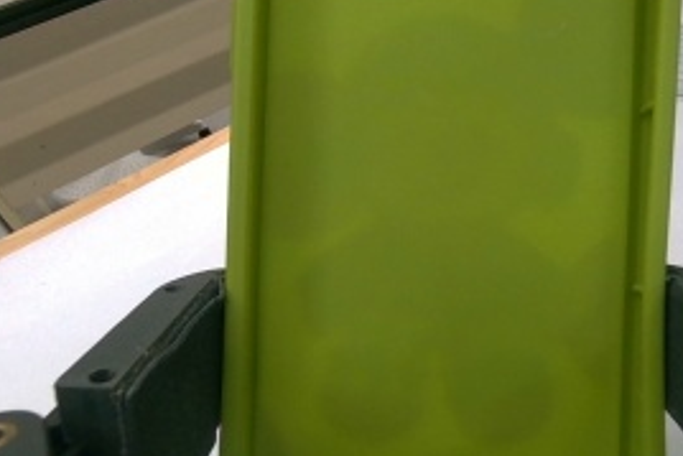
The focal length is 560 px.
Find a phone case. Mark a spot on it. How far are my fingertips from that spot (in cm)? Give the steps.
Where the fingertips would meet: at (433, 304), depth ≈ 11.4 cm
Phone case: at (444, 278), depth ≈ 9.4 cm
Ahead = object depth - fingertip depth = 9.4 - 11.4 = -2.0 cm
Right of the fingertips ≈ 0.0 cm
Down from the fingertips ≈ -0.6 cm
Straight-line distance = √(ahead² + right² + down²) = √((-2.0)² + 0.0² + (-0.6)²) = 2.1 cm
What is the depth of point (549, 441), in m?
0.092
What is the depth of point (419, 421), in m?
0.093
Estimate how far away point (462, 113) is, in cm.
9.5
